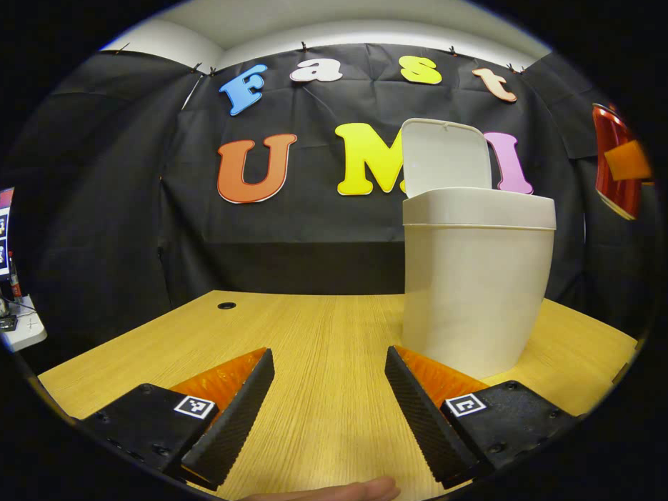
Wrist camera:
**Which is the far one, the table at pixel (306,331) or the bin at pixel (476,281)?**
the table

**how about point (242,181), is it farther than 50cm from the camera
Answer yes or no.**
yes

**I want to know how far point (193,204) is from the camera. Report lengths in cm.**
67cm

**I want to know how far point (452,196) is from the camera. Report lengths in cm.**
20cm

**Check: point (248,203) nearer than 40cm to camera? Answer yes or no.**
no

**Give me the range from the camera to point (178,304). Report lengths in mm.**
680mm

